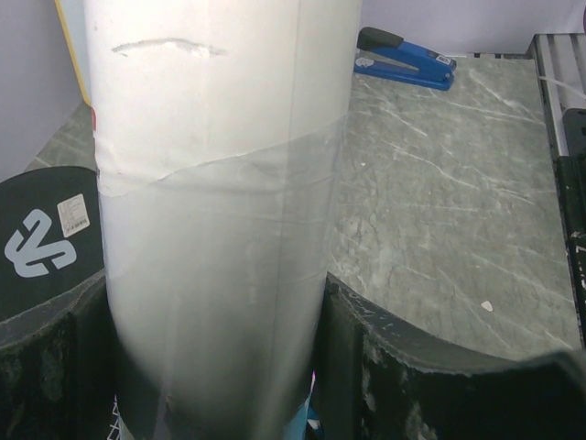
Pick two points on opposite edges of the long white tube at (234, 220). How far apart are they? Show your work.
Actual size ~ 5.3 cm
Edges: (102, 220), (328, 220)
Size in pixels = 328 - 102 = 226 px
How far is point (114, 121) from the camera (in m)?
0.083
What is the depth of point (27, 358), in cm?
7.0
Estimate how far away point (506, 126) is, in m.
0.509
